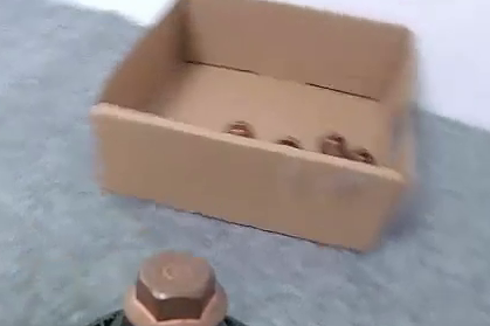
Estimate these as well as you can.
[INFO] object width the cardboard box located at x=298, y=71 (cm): 19.8
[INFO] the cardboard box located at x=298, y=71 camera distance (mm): 464
